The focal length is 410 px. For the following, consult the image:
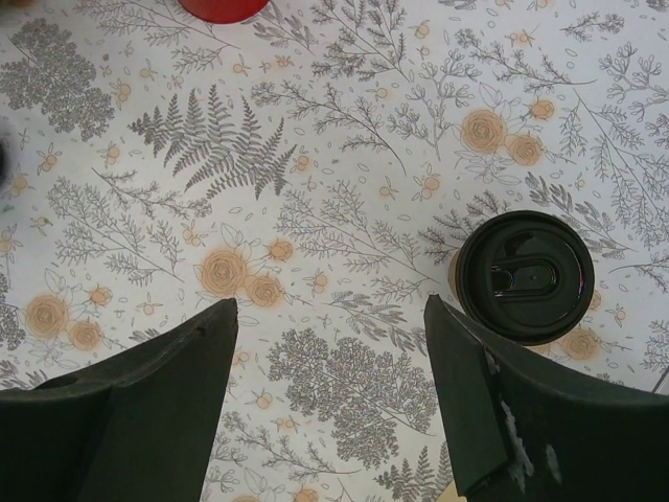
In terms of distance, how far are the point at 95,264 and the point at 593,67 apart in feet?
1.591

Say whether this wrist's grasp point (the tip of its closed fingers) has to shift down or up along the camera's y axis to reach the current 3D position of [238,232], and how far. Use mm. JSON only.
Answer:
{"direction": "up", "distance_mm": 40}

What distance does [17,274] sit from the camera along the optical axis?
0.380 m

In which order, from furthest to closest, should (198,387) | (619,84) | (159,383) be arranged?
1. (619,84)
2. (198,387)
3. (159,383)

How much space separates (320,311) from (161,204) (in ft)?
0.576

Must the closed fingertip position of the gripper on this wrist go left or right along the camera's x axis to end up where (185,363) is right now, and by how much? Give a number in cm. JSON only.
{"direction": "left", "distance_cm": 3.5}

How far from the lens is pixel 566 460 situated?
60mm

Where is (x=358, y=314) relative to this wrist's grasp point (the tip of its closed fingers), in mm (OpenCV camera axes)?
(22, 33, 216)

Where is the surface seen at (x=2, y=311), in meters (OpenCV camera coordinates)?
(-0.310, 0.052, 0.379)

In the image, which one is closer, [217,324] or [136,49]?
[217,324]

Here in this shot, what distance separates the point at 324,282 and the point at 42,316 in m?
0.265

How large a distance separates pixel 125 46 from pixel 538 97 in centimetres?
38.4

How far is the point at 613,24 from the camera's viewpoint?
36.3 cm

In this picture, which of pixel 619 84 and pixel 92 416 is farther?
pixel 619 84

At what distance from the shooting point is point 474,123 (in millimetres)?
366

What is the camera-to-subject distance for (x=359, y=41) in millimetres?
373

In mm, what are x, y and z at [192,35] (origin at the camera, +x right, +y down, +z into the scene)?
(-133, -206, 380)

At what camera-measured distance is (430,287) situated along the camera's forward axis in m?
0.363

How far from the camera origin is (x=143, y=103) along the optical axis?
1.247ft

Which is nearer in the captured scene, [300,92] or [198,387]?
[198,387]

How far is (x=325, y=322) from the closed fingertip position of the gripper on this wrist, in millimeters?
220

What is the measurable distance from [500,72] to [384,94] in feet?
0.347

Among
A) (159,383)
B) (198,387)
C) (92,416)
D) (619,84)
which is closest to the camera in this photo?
(92,416)

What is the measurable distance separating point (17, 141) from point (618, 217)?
1.821 ft

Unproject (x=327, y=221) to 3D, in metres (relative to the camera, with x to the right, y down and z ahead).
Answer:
(-0.006, -0.031, 0.369)

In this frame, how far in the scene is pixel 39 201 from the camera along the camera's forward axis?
15.00 inches

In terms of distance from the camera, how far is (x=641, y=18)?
0.362m
